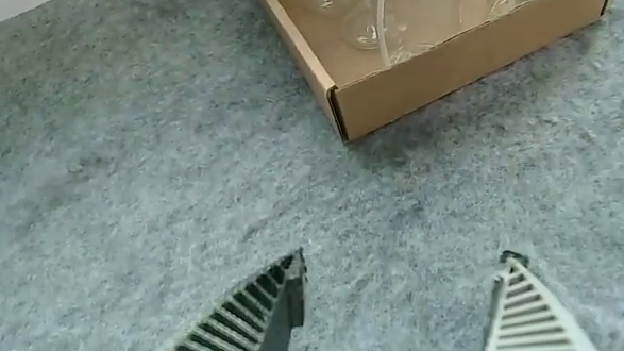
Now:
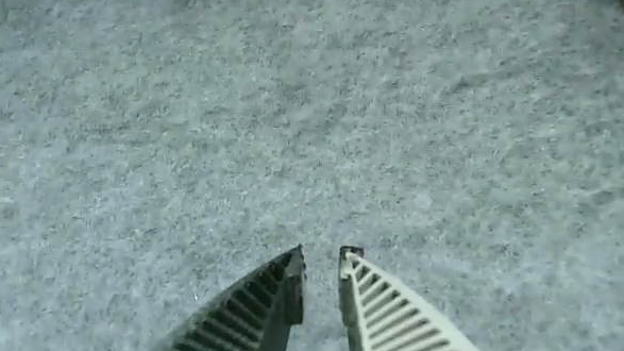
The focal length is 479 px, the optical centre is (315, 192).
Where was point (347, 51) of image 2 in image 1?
[163, 230]
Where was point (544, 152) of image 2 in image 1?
[317, 264]
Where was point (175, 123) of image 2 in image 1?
[36, 335]
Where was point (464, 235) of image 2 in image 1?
hidden
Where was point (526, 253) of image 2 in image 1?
[322, 346]
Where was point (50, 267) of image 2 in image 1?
out of view
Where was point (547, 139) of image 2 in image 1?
[317, 254]
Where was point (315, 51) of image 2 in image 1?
[139, 237]
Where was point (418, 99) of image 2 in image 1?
[223, 251]
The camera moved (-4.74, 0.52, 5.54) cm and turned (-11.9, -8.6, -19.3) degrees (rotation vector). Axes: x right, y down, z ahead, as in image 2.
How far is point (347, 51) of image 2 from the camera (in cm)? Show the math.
Same point in image 1: (163, 230)
Lens distortion: small
With the camera's turn undone = (163, 230) rotated by (11.9, 8.6, 19.3) degrees = (249, 93)
Disparity in x = 249 - 347 = -98 px
Pixels from centre = 249 - 315 = -66 px
Depth = (focal length * move right - pixels from centre * move ahead) / disparity = (479 * (-4.74) - (-66) * 5.54) / (-98) = (-2270.46 - (-365.64)) / (-98) = -1904.82 / (-98) = 19.4 cm
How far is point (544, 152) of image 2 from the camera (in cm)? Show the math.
Same point in image 1: (317, 264)
Lens distortion: small
With the camera's turn undone = (317, 264) rotated by (11.9, 8.6, 19.3) degrees = (381, 175)
Disparity in x = 381 - 544 = -163 px
Pixels from centre = 381 - 315 = 66 px
Depth = (focal length * move right - pixels from centre * move ahead) / disparity = (479 * (-4.74) - 66 * 5.54) / (-163) = (-2270.46 - 365.64) / (-163) = -2636.1 / (-163) = 16.2 cm
